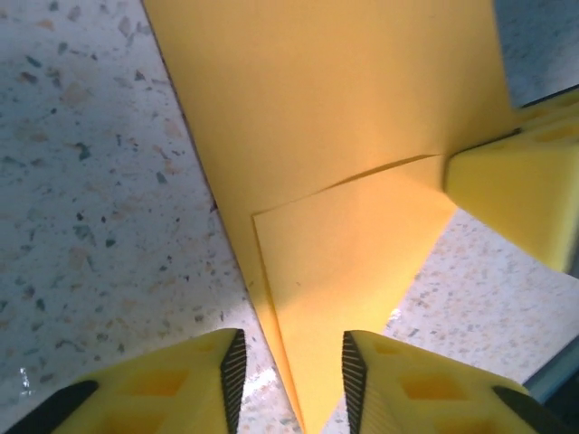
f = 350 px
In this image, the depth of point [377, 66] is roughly 10 cm.
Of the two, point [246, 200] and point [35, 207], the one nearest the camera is point [35, 207].
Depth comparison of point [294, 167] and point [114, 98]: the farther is point [294, 167].
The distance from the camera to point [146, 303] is 9 cm.
